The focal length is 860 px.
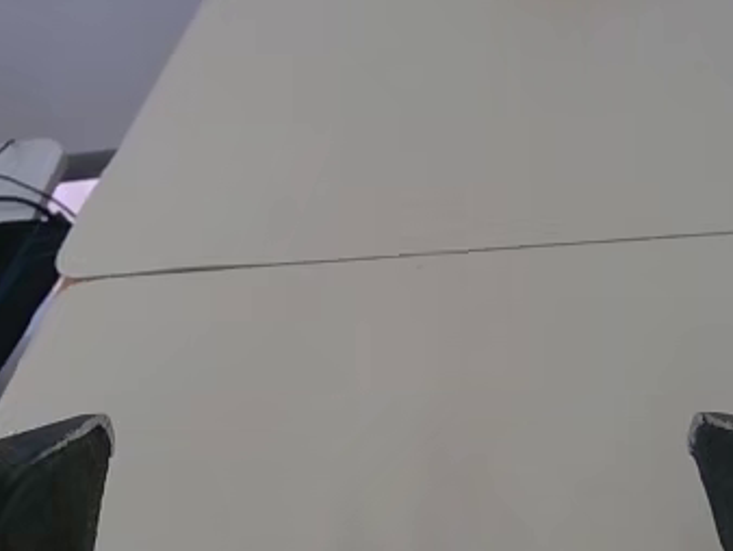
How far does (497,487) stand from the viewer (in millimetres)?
198

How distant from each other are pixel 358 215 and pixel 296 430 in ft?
0.324

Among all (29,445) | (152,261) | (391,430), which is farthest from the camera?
(152,261)

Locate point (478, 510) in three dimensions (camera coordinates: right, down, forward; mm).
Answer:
(26, 54, 194)

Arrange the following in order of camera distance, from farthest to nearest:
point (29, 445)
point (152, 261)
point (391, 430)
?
point (152, 261)
point (391, 430)
point (29, 445)

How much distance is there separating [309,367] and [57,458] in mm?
165

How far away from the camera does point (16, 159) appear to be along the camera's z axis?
0.735 meters

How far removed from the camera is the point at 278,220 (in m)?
0.308

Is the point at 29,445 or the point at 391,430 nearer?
the point at 29,445

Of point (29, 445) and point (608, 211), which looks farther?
point (608, 211)

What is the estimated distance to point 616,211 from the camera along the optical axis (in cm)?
27.0

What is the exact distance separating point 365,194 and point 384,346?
8.1 cm

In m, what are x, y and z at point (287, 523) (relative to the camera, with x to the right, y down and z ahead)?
(-0.019, 0.060, 0.201)

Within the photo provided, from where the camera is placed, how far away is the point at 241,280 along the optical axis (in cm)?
28.5

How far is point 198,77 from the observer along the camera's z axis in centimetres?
42.2

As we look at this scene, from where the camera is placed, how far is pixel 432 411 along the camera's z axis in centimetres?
22.2

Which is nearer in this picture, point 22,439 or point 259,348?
point 22,439

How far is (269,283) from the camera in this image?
28.0cm

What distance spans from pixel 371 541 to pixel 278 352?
0.252 feet

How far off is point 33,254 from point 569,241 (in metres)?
0.435

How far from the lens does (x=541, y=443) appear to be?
0.206m

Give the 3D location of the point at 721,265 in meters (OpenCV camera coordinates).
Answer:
(0.099, -0.002, 0.243)
